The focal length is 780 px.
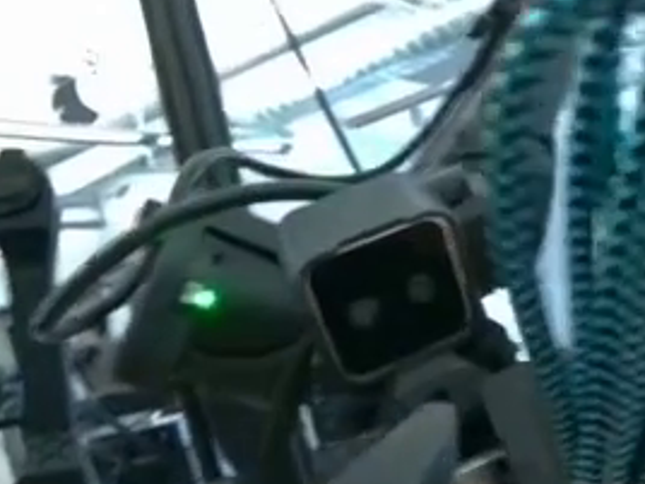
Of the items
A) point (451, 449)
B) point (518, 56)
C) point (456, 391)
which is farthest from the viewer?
point (456, 391)

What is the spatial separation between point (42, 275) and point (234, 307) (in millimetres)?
508

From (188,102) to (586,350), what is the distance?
0.51 meters

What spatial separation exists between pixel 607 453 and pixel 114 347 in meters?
0.23

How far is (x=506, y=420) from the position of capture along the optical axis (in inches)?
7.51

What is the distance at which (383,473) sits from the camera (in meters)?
0.08

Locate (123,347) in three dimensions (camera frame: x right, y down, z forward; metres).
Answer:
(-0.065, 0.037, 0.284)

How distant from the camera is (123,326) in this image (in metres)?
0.29

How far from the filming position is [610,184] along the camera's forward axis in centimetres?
6.7

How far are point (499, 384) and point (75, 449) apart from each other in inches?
22.52

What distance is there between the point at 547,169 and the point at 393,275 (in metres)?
0.15

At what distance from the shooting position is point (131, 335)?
283 mm

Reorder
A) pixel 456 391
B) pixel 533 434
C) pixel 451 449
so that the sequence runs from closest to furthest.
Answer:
pixel 451 449 < pixel 533 434 < pixel 456 391

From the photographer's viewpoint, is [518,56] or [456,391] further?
[456,391]

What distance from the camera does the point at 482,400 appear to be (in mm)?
201

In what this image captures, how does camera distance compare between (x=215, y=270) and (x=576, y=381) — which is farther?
(x=215, y=270)

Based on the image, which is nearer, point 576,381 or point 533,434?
point 576,381

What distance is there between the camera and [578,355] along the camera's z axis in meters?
0.08

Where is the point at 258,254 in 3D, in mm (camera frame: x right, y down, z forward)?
(-22, 5, 307)

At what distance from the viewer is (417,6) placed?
3.80 m

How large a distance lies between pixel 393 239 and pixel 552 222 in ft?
0.47

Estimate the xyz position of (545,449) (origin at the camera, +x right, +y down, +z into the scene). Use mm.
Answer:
(54, 50, 182)

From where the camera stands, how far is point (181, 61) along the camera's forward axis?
0.57m
